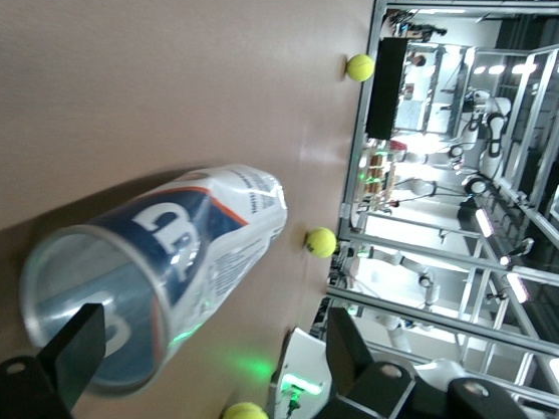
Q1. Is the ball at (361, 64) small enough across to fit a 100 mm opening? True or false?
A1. True

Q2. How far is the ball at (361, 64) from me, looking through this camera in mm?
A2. 980

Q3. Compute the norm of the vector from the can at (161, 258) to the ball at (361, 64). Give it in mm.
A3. 933

